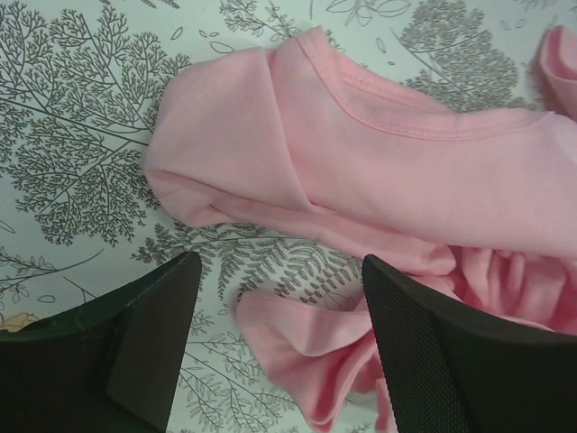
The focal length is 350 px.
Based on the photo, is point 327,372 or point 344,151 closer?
point 344,151

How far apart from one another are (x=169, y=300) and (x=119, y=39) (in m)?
0.119

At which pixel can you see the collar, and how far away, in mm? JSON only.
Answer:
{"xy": [406, 122], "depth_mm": 166}

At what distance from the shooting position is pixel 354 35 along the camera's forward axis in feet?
0.612

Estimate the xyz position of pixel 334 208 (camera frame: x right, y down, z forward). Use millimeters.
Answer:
(25, -5, 171)

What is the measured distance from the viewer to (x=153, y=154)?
153 mm

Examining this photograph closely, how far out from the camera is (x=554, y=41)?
223mm

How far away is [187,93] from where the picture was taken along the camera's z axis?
0.152 m

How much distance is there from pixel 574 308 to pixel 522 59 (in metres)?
0.161

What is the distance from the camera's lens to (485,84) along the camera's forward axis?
21.8cm

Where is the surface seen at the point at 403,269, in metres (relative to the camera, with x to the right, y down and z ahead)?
(0.073, 0.030, 0.212)

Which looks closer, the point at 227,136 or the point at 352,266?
the point at 227,136

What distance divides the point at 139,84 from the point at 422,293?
0.484ft

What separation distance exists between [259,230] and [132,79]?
3.76 inches

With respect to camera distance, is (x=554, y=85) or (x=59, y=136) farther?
(x=554, y=85)

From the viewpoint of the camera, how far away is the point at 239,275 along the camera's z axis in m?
0.196

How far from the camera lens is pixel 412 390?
0.304 feet

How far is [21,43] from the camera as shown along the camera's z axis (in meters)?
0.145
